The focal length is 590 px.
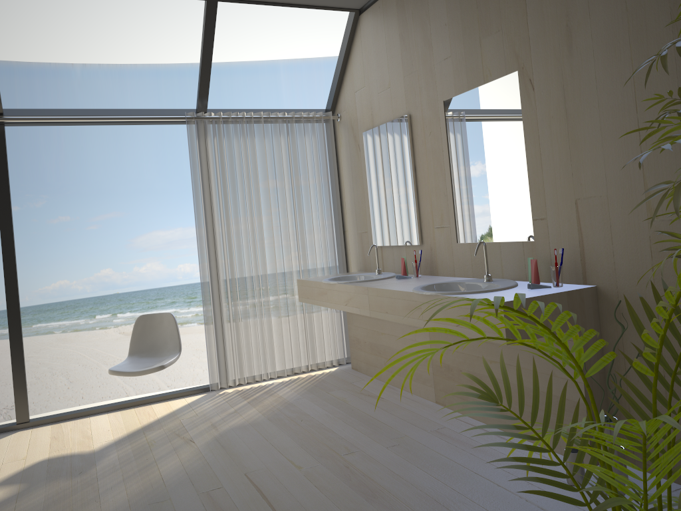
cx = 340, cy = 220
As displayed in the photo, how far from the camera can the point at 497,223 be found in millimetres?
3204

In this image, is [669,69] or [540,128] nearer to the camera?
[669,69]

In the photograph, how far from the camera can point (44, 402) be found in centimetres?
1304

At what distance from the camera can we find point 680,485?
7.64ft

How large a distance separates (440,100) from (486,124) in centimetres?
46

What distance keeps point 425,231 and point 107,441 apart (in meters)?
2.34

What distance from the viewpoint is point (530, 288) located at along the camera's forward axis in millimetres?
2694

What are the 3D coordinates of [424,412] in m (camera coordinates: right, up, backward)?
(0.50, -1.14, -3.51)

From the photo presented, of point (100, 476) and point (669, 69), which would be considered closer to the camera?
point (669, 69)

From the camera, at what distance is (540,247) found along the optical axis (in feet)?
9.58

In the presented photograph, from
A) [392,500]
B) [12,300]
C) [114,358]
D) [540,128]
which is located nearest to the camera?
[392,500]

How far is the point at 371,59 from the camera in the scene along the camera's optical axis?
4.33 m

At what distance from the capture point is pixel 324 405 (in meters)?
3.83

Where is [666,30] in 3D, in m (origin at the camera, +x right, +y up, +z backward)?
(1.24, 0.72, -2.23)

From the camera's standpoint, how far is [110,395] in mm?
13626

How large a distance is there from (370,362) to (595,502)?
10.6ft

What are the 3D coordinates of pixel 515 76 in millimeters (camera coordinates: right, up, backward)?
(890, 727, -2990)

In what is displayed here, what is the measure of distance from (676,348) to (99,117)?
3.71 m

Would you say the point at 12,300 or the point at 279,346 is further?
the point at 279,346

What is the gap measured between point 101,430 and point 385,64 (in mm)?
3077

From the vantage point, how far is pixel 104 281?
1369cm

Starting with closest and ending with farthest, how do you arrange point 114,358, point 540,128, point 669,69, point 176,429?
1. point 669,69
2. point 540,128
3. point 176,429
4. point 114,358

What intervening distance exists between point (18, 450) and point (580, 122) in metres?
3.60
